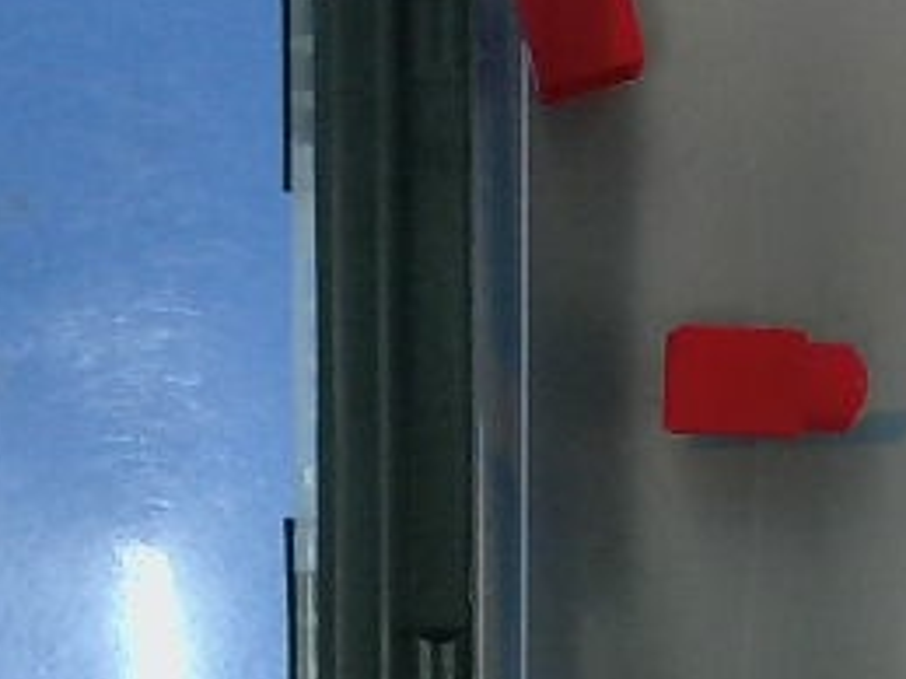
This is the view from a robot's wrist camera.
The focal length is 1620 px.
Question: In this image, is one of the blocks narrower than 3.1 inches?
Answer: Yes.

